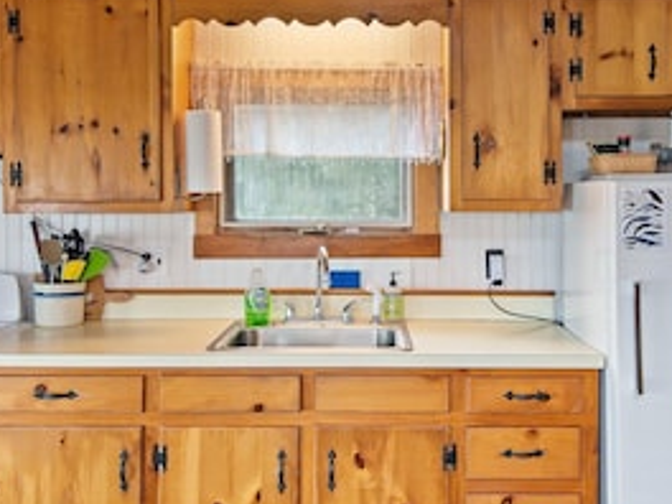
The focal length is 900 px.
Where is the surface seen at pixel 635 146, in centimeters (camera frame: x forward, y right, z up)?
(322, 111, 39)

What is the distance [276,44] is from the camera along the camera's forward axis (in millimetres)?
3347

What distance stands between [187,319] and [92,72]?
98cm

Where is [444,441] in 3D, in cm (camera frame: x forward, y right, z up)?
(275, 33, -57)

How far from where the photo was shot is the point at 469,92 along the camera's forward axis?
299 centimetres

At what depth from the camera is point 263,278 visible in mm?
3441

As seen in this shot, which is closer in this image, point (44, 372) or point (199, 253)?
point (44, 372)

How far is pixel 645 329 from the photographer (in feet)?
8.52

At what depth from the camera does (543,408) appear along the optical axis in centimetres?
272

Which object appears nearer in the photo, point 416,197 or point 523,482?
point 523,482

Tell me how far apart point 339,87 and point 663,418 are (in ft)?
5.28

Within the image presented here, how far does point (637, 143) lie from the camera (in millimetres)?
3278

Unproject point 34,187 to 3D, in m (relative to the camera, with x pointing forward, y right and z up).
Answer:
(3.17, -1.01, 0.23)

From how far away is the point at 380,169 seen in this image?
3449 millimetres

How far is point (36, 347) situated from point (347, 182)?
4.03 ft

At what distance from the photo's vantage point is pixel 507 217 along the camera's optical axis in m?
3.38

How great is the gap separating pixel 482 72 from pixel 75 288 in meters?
1.64

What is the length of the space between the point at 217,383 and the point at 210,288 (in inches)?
29.8

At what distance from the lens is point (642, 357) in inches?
102

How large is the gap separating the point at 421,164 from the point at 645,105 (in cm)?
85
